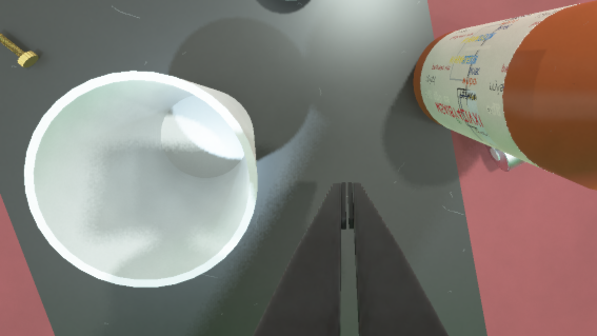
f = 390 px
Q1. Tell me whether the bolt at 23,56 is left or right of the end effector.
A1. Left.

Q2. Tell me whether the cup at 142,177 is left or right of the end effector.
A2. Left.

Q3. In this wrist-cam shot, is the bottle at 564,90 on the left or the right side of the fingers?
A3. Right.

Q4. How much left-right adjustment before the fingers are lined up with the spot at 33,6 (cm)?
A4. Left 17.6 cm.

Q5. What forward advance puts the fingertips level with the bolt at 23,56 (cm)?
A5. Around 5.8 cm.

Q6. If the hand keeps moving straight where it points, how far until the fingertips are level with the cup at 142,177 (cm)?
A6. Around 3.5 cm.

